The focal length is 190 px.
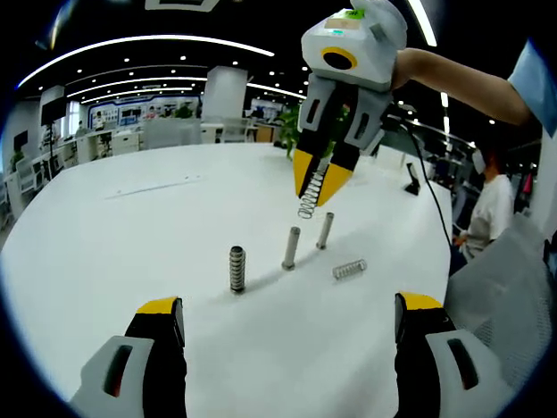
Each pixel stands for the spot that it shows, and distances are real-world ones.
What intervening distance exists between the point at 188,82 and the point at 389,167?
21.061ft

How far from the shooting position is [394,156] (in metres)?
1.235

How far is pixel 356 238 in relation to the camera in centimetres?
32.4

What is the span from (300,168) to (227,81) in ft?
18.328

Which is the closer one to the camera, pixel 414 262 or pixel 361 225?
pixel 414 262

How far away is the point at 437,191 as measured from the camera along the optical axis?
92.5 cm

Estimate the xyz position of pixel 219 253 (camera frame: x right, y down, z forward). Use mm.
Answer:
(-82, 61, 248)

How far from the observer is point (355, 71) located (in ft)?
0.371

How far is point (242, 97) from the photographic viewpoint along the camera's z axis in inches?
185.62

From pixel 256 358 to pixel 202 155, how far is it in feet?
2.530

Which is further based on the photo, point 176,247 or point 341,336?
point 176,247

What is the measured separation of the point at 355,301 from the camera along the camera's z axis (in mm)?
196

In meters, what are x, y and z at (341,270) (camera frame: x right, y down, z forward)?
(0.084, 0.083, 0.236)

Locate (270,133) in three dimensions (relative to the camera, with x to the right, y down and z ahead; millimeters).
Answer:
(-202, -1898, 4510)

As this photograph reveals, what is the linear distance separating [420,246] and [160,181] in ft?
2.169

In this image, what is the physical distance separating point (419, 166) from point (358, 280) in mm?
1340

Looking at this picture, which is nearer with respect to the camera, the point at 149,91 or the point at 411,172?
the point at 411,172

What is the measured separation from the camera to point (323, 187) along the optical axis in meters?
0.179

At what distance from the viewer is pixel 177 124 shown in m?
1.145

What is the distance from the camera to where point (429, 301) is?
69 millimetres

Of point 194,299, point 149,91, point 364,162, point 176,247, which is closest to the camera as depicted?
point 194,299

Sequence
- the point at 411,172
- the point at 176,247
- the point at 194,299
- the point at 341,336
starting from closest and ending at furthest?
the point at 341,336
the point at 194,299
the point at 176,247
the point at 411,172

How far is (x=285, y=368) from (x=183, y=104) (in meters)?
6.877
